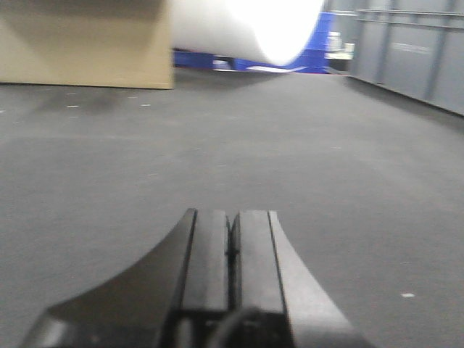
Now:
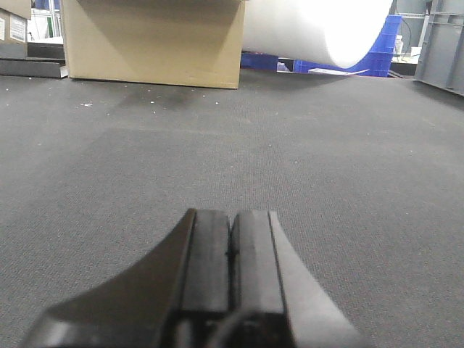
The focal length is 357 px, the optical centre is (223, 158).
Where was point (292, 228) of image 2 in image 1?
hidden
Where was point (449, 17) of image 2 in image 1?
[374, 13]
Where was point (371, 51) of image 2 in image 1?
[306, 48]
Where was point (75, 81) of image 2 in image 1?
out of view
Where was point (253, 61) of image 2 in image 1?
[188, 59]
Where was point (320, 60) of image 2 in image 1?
[254, 58]
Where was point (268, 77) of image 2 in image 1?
[204, 76]
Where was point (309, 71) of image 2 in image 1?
[247, 69]
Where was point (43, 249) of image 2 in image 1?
out of view
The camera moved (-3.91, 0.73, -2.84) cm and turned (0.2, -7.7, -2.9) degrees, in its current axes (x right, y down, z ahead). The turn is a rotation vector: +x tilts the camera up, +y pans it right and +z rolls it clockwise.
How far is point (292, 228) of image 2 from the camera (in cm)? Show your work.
In image 1: hidden, so can't triangulate
Estimated depth ~ 36.3 cm
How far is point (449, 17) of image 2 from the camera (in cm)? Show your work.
In image 1: (374, 13)
Lens distortion: small
With the camera's turn undone = (374, 13) rotated by (-0.2, 7.7, 2.9) degrees = (442, 14)
Disparity in x = 442 - 449 = -7 px, too small to triangulate
Estimated depth ~ 105.4 cm
